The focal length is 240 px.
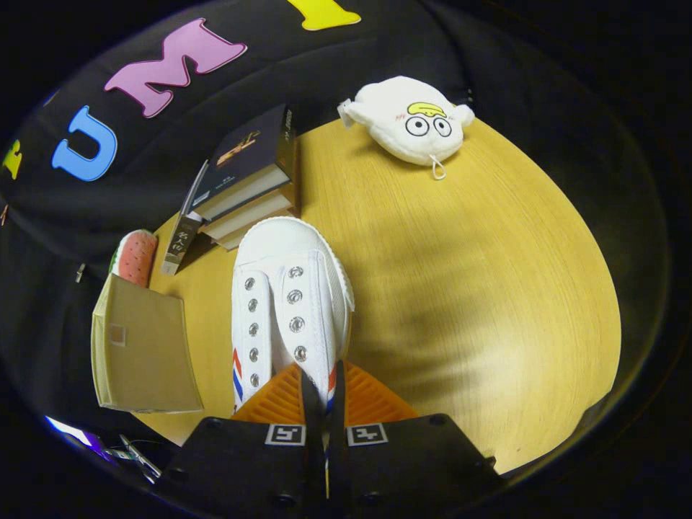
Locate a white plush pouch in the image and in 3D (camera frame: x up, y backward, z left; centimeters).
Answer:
(410,122), at (20.6, -25.4, -8.9)

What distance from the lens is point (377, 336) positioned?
240mm

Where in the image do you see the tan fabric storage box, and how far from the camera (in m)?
(143, 353), 0.244 m

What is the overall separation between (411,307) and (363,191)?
8.21 inches

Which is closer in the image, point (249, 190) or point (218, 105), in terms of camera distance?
point (249, 190)

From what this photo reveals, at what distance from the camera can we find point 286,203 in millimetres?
327

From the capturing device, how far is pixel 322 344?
0.404 ft

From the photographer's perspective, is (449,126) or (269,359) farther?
(449,126)

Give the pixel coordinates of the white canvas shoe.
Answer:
[291,303]

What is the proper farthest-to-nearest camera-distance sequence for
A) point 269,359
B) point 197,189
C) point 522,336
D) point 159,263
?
point 159,263
point 197,189
point 522,336
point 269,359

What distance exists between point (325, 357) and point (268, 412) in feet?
0.166

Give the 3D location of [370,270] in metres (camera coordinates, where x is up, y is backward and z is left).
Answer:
(-0.015, -0.280, -0.029)

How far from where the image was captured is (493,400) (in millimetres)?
155

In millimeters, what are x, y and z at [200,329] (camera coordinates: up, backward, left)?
(-145, -357, 266)

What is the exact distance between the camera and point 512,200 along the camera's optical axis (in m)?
0.235

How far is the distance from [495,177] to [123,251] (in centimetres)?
90.4

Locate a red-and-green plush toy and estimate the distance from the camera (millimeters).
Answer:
(136,256), 511 millimeters

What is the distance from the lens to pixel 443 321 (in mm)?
219

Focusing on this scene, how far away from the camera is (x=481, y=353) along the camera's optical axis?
0.186 m

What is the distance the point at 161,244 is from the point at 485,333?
2.896 feet

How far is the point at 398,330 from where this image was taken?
23.4 centimetres
